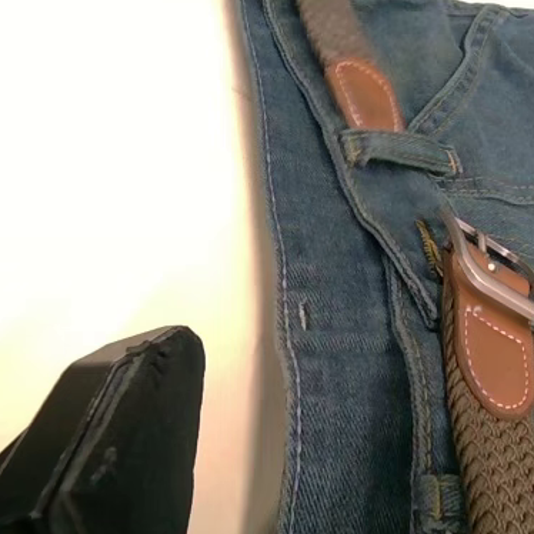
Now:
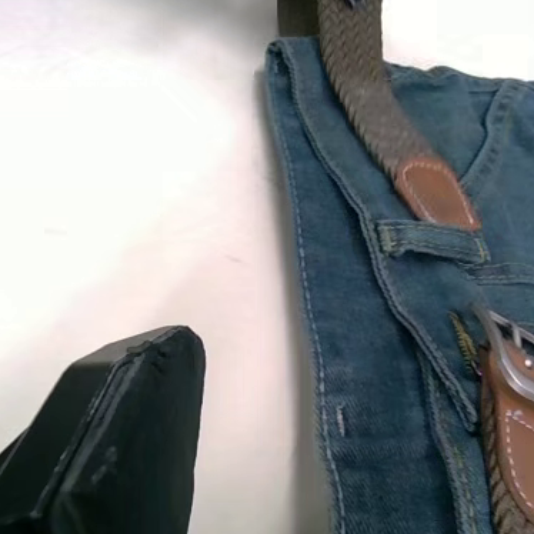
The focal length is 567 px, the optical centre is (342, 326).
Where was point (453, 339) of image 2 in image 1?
[418, 244]
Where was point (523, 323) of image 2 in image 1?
[491, 235]
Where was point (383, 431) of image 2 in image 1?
[344, 326]
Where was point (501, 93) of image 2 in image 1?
[481, 16]
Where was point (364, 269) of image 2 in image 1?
[330, 177]
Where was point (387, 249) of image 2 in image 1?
[351, 159]
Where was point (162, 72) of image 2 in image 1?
out of view
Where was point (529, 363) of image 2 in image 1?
[492, 267]
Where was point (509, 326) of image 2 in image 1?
[475, 234]
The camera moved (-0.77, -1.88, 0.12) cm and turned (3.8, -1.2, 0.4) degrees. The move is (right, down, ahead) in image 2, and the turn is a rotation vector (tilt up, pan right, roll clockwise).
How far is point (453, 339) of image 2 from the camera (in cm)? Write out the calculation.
Same point in image 1: (418, 244)
Lens distortion: small
Corrected for the turn = (418, 244) rotated by (-3.8, 1.2, -0.4) degrees = (429, 281)
Shift in y = 281 - 339 = -58 px
Pixels from centre = 281 - 326 = -45 px
Depth = (focal length × move down - pixels from centre × move ahead) / shift = (567 × (-1.88) - (-45) × 0.12) / (-58) = (-1065.96 - (-5.4)) / (-58) = -1060.56 / (-58) = 18.3 cm
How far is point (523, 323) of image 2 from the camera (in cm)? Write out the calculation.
Same point in image 1: (491, 235)
Lens distortion: small
Corrected for the turn = (491, 235) rotated by (-3.8, 1.2, -0.4) degrees = (502, 272)
Shift in y = 272 - 323 = -51 px
Pixels from centre = 272 - 326 = -54 px
Depth = (focal length × move down - pixels from centre × move ahead) / shift = (567 × (-1.88) - (-54) × 0.12) / (-51) = (-1065.96 - (-6.48)) / (-51) = -1059.48 / (-51) = 20.8 cm
